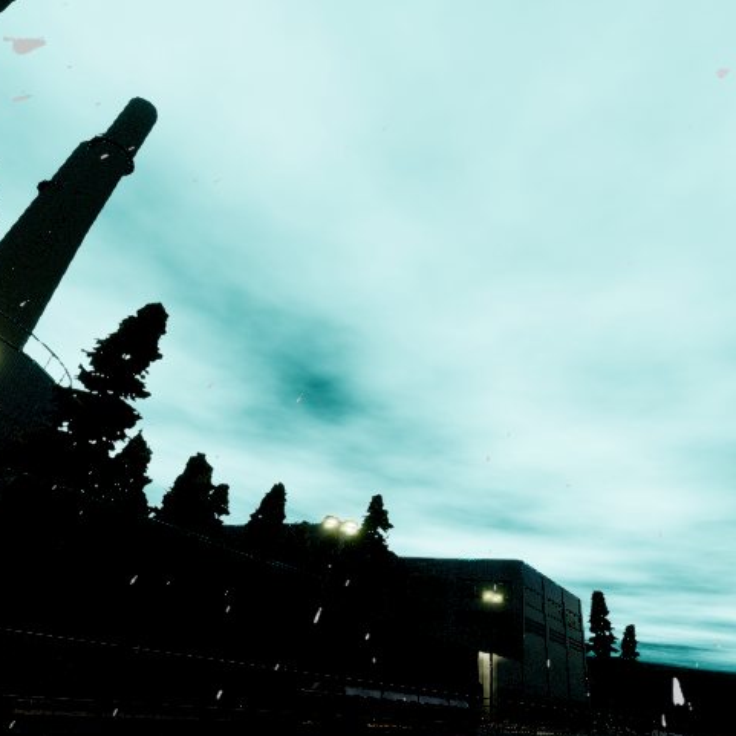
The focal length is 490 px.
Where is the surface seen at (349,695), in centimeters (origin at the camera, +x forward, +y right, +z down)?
(1899, -69, 1215)

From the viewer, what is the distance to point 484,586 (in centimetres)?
5890

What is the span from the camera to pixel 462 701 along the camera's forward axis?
25469 millimetres

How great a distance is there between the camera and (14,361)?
25.5 meters

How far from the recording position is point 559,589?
67.7m

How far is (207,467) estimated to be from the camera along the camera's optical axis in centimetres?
4683

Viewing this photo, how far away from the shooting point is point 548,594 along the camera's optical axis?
63823 mm

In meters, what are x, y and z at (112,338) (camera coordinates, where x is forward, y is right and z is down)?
(25.42, -13.27, -1.57)

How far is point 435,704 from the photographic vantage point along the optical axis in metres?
23.3

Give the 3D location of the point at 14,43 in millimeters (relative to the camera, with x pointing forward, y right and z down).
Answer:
(658, -491, -452)

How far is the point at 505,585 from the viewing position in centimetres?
5763

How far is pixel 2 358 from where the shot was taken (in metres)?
24.9
